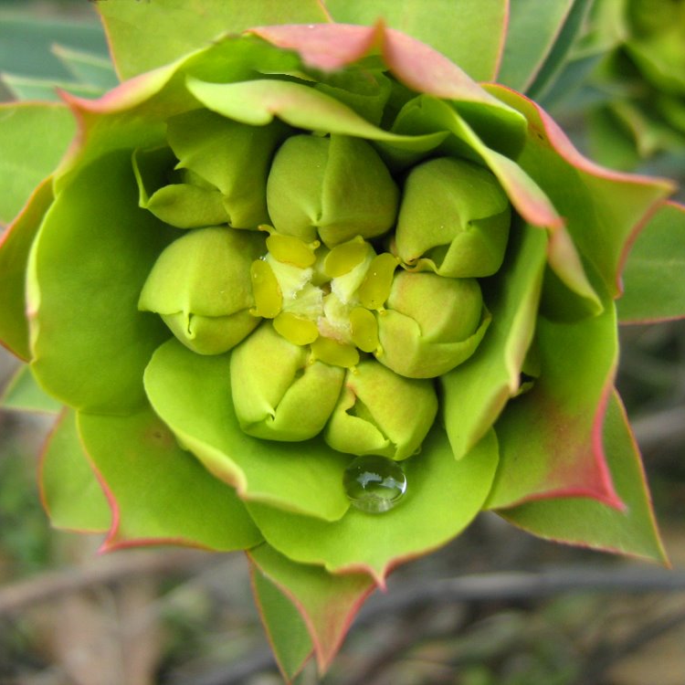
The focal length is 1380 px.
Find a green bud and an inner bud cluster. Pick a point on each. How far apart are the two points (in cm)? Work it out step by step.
Green bud: at (208, 172), depth ≈ 8.9 cm
Inner bud cluster: at (322, 275), depth ≈ 9.3 cm
Offset in the image plane ≈ 1.0 cm
Depth offset = 9.3 - 8.9 = 0.4 cm
Straight-line distance = √(offset in the image plane² + depth offset²) = √(1.0² + 0.4²) = 1.1 cm
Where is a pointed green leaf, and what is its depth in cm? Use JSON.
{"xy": [94, 289], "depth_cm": 9.3}
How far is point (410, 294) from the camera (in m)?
0.090
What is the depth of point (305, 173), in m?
0.088
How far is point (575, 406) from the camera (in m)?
0.084
